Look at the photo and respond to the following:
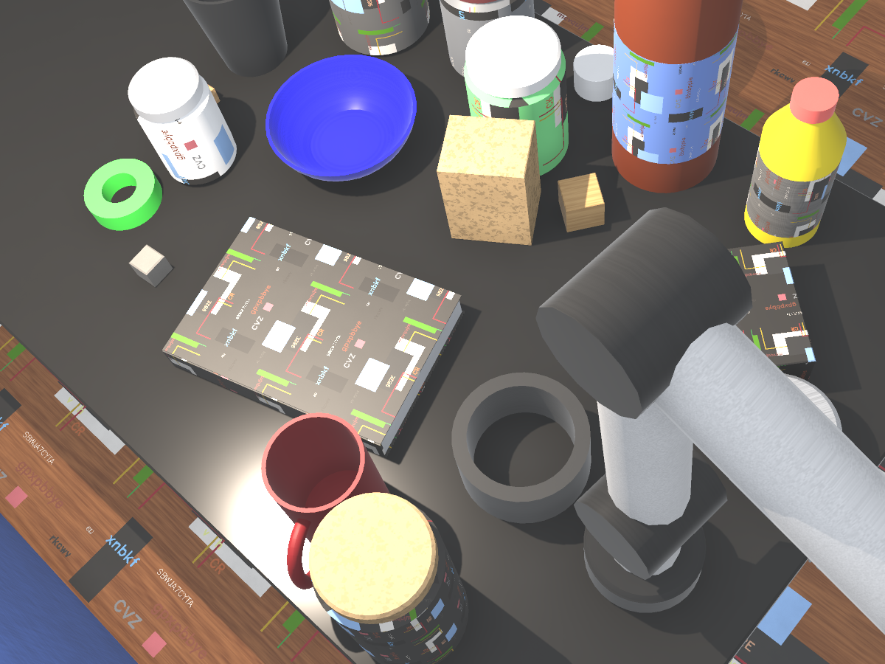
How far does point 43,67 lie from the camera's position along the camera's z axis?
102.7 centimetres

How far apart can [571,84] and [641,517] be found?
47.3 centimetres

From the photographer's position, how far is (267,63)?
3.194 ft

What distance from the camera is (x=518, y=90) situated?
788mm

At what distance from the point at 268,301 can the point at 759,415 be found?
496 millimetres

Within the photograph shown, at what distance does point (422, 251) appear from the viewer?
2.851ft

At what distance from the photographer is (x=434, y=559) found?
0.593 metres

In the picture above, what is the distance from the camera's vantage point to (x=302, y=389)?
2.604 feet

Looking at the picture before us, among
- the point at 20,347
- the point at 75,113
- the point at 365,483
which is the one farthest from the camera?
the point at 20,347

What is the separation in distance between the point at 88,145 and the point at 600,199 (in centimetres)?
48.2

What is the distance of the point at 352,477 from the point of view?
0.779 metres

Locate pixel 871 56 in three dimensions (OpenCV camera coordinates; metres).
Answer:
(0.738, -0.474, 1.796)

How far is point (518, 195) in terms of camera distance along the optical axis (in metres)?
0.796

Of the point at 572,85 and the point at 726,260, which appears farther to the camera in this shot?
the point at 572,85

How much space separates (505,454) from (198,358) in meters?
0.252

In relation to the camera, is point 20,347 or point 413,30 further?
point 20,347

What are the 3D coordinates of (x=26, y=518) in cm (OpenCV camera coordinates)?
(-63.7, 28.5, 160.0)
